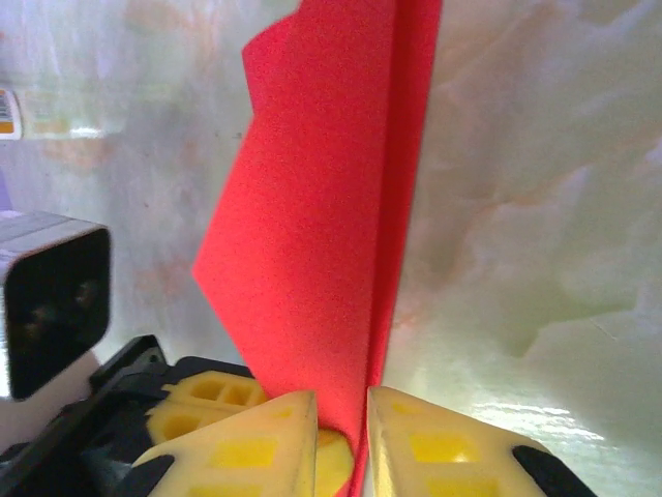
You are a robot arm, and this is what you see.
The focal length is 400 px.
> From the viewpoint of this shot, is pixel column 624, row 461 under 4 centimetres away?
no
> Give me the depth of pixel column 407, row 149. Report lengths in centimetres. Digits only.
10.3
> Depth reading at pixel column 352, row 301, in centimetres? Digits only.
12.0
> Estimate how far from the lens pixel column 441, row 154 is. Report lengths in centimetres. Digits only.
9.9
